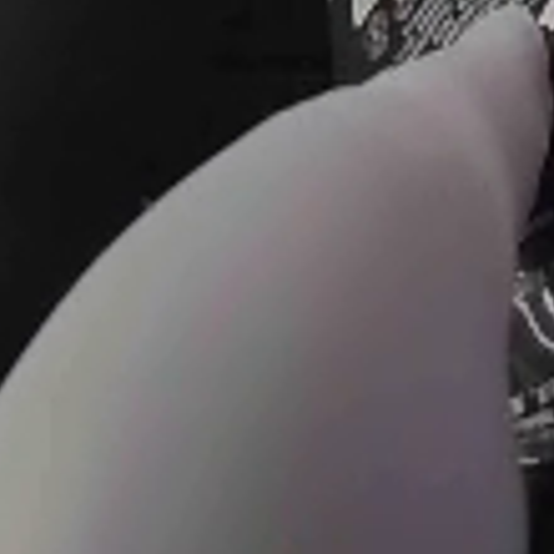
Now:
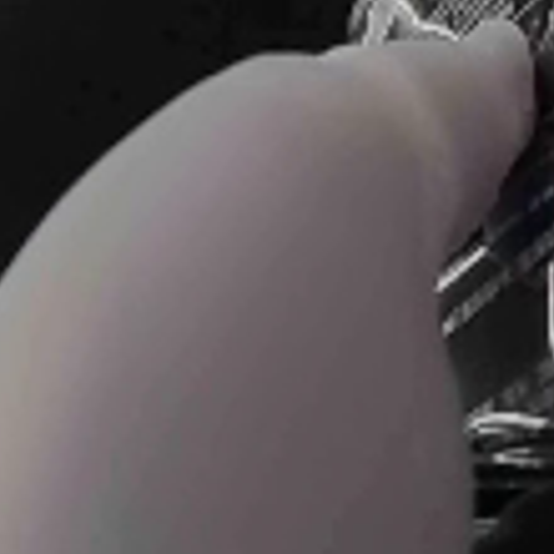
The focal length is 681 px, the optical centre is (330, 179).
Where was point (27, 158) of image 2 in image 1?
[65, 205]
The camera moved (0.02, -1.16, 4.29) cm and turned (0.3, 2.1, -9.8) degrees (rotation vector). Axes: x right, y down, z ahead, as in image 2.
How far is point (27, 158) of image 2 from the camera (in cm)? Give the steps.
Same point in image 1: (65, 205)
Lens distortion: too large to triangulate
Depth ≈ 93.3 cm
